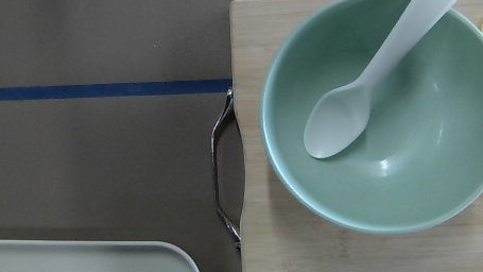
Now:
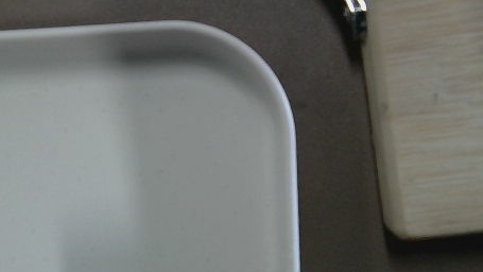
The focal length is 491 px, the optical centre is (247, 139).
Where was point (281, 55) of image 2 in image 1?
[209, 252]
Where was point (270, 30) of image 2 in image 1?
[205, 241]
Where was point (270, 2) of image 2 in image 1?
[206, 230]
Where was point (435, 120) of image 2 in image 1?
out of view
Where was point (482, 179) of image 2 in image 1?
out of view
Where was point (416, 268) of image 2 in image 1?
out of view
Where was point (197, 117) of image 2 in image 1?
out of view
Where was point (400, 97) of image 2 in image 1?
out of view
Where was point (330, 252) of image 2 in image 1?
out of view
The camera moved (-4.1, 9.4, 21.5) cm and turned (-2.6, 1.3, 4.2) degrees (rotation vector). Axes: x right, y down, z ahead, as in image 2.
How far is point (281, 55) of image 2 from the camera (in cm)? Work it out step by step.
Match in image 1: (209, 252)
Lens distortion: small
Corrected for the turn = (209, 252) rotated by (2.6, -1.3, -4.2) degrees = (206, 232)
Disparity in y = 232 - 55 = 177 px
Pixels from centre = 232 - 139 = 93 px
Depth = (focal length · move down - pixels from centre · move ahead) / disparity = (491 · 9.4 - 93 · 21.5) / 177 = (4615.4 - 1999.5) / 177 = 2615.9 / 177 = 14.8 cm
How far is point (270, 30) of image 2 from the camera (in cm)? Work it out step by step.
Match in image 1: (205, 241)
Lens distortion: small
Corrected for the turn = (205, 241) rotated by (2.6, -1.3, -4.2) degrees = (201, 221)
Disparity in y = 221 - 30 = 191 px
Pixels from centre = 221 - 139 = 82 px
Depth = (focal length · move down - pixels from centre · move ahead) / disparity = (491 · 9.4 - 82 · 21.5) / 191 = (4615.4 - 1763) / 191 = 2852.4 / 191 = 14.9 cm
